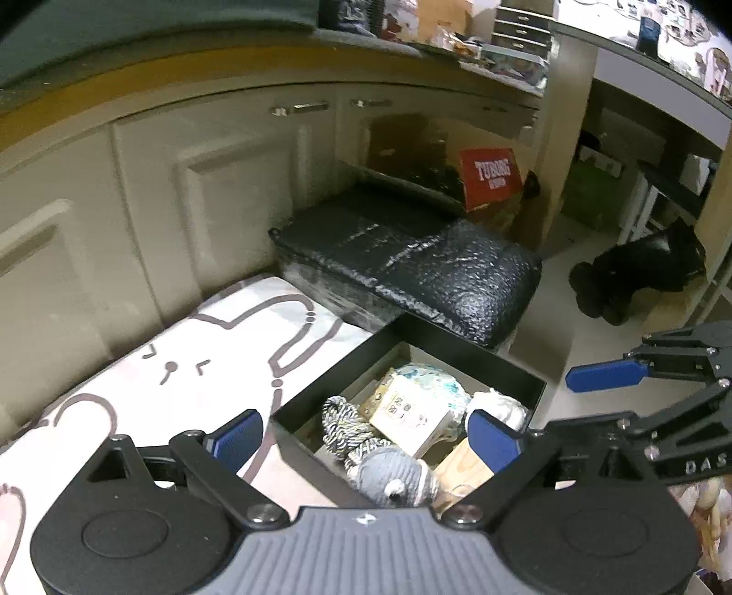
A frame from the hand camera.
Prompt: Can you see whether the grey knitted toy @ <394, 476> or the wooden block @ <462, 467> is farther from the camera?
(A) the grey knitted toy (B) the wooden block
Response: B

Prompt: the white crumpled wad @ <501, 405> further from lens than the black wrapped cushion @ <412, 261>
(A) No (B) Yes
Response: A

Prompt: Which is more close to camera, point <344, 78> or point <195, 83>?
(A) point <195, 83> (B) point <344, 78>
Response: A

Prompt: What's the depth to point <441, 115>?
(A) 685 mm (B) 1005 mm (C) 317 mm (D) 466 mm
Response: A

